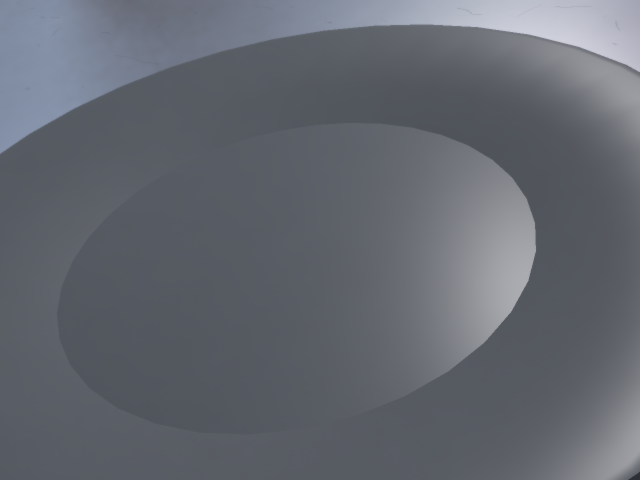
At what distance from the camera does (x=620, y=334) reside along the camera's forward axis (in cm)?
18.7

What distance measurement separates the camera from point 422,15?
1.288 feet

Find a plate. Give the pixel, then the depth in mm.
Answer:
(330, 267), 242 mm

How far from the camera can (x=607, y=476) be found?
0.495 feet

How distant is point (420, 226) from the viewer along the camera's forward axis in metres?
0.250

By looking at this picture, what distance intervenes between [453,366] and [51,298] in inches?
5.17

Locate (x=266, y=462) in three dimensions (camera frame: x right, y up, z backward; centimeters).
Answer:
(-1.2, -5.1, -18.3)

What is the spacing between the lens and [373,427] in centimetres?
18.7

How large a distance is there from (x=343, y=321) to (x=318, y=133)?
0.109 metres

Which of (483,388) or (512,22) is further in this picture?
(512,22)

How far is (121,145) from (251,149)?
0.053 m

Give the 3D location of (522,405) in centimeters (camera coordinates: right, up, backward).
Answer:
(4.5, -3.7, -17.8)

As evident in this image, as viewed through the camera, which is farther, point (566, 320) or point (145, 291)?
point (145, 291)

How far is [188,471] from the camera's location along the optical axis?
0.604ft

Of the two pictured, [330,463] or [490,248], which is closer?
[330,463]

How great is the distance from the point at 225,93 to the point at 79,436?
0.175 metres

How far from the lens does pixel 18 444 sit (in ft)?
0.645

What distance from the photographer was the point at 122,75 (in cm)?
40.2
